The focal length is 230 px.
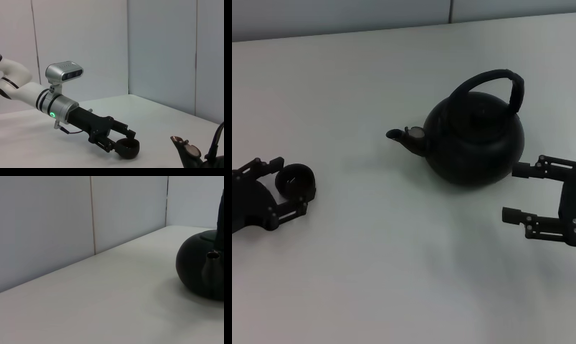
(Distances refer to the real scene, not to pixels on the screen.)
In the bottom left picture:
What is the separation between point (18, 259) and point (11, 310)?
0.352 ft

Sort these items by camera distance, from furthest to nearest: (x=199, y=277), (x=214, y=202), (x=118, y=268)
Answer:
(x=214, y=202)
(x=118, y=268)
(x=199, y=277)

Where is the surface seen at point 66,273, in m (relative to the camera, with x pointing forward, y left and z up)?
(0.464, 0.093, -0.027)

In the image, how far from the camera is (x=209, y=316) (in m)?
0.302

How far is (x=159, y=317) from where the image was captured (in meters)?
0.303

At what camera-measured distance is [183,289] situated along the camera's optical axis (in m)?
0.378

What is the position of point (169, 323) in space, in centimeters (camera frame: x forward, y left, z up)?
(29.1, -7.2, -8.0)

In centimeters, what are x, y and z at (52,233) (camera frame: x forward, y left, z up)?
(45.7, 11.7, 5.3)

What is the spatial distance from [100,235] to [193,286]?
29.4 centimetres

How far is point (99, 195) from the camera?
544 millimetres

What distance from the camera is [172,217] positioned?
84.5 cm

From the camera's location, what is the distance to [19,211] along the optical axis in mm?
393

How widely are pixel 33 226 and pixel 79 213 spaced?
0.118 metres

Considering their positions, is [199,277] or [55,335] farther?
[199,277]

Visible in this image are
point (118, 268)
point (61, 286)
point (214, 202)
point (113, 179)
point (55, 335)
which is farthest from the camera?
point (214, 202)

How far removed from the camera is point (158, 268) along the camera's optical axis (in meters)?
0.466

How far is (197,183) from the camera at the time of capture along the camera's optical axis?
29.83 inches

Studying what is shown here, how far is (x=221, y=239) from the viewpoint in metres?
0.306

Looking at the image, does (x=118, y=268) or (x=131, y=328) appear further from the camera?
(x=118, y=268)

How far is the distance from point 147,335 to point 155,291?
11.3cm

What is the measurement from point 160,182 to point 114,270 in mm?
440

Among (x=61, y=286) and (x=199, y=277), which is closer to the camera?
(x=199, y=277)

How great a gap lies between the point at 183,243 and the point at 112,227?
267 mm
